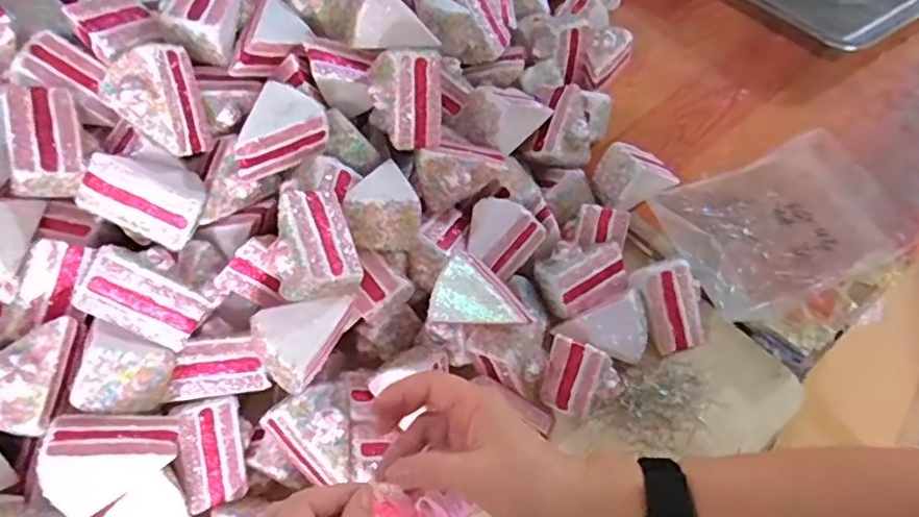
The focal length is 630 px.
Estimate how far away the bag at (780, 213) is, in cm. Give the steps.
Opposite edges: (694, 276), (881, 185)
Physical span ≈ 22.3 cm
Span in pixels = √((881 − 694)² + (276 − 185)²) = 208 px
Depth = focal length × physical span ÷ span in pixels = 630 × 22.3 ÷ 208 = 67.5 cm
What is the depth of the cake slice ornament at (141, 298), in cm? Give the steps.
Opposite edges: (88, 268), (200, 324)
Physical span ≈ 10.1 cm
Span in pixels = √((200 − 88)² + (324 − 268)²) = 125 px
Depth = focal length × physical span ÷ span in pixels = 630 × 10.1 ÷ 125 = 50.9 cm
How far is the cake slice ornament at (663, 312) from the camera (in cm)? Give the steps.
Opposite edges: (655, 262), (689, 348)
Physical span ≈ 9.3 cm
Span in pixels = √((689 − 655)² + (348 − 262)²) = 92 px
Depth = focal length × physical span ÷ span in pixels = 630 × 9.3 ÷ 92 = 63.7 cm
